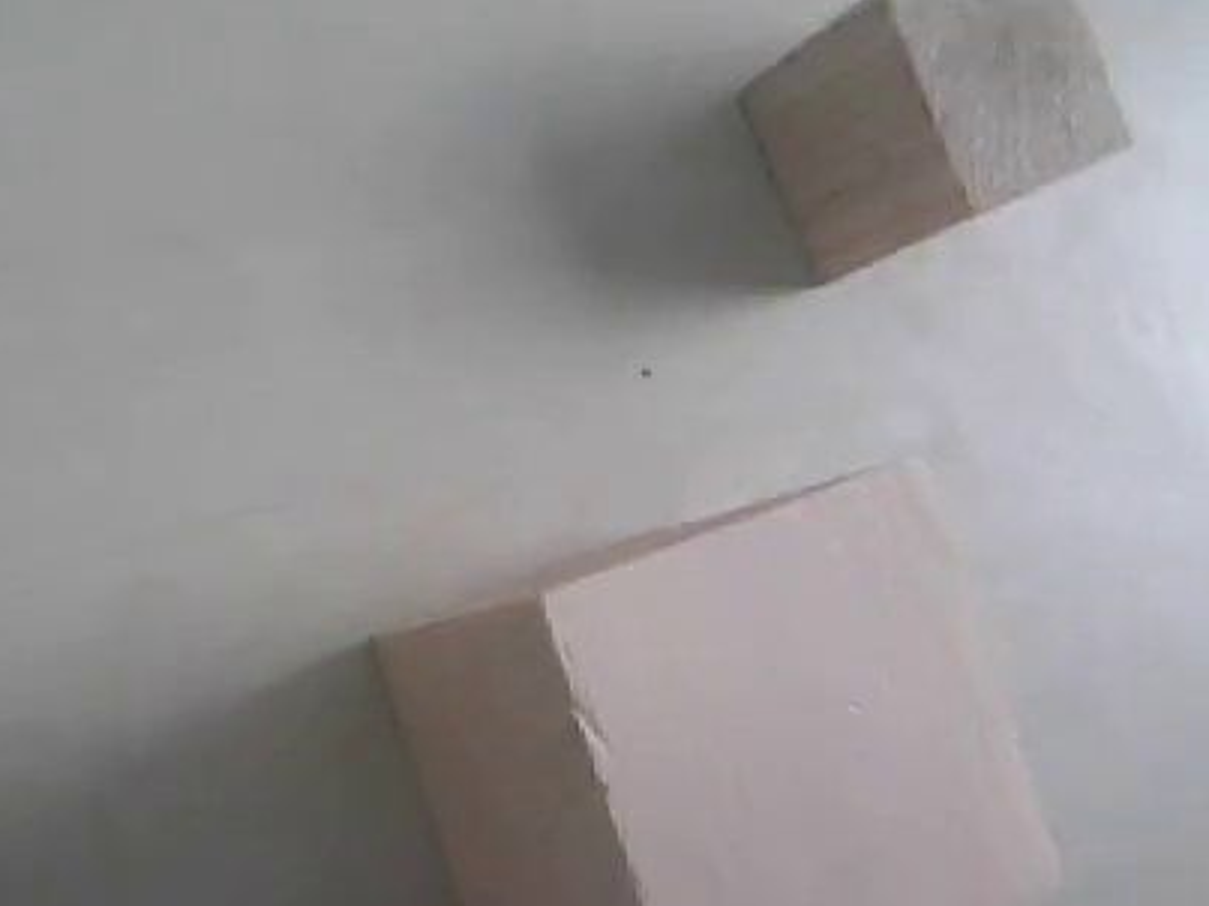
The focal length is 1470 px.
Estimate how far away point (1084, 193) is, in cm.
37.7
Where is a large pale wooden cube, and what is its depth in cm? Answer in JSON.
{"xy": [721, 760], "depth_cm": 23.3}
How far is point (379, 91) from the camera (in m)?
0.304
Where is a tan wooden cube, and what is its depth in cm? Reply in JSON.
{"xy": [934, 106], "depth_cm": 29.4}
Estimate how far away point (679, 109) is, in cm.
33.2
